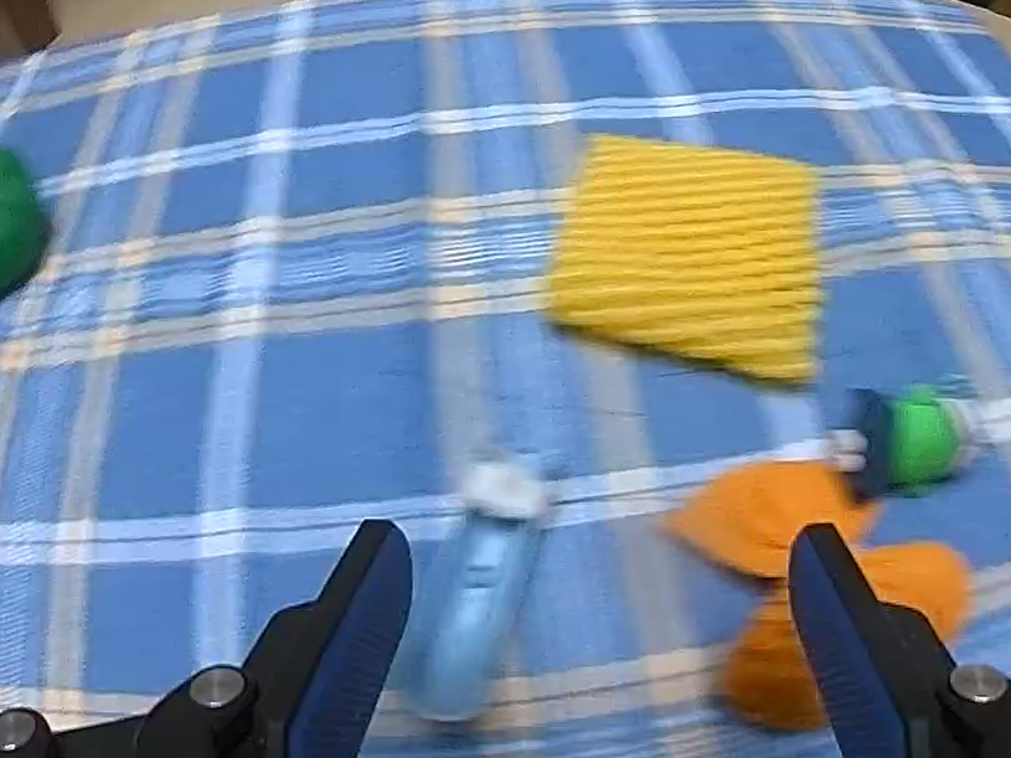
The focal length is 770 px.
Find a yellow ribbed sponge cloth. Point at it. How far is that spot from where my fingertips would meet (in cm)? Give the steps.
Where the fingertips would meet: at (607, 538), depth ≈ 13.1 cm
Yellow ribbed sponge cloth: at (682, 249), depth ≈ 21.5 cm
Forward = object depth - fingertip depth = 21.5 - 13.1 = 8.4 cm
Right of the fingertips ≈ 2.1 cm
Down from the fingertips ≈ -6.0 cm
Total distance = √(forward² + right² + down²) = √(8.4² + 2.1² + (-6.0)²) = 10.5 cm
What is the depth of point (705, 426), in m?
0.199
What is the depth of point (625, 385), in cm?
20.5
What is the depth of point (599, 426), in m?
0.197
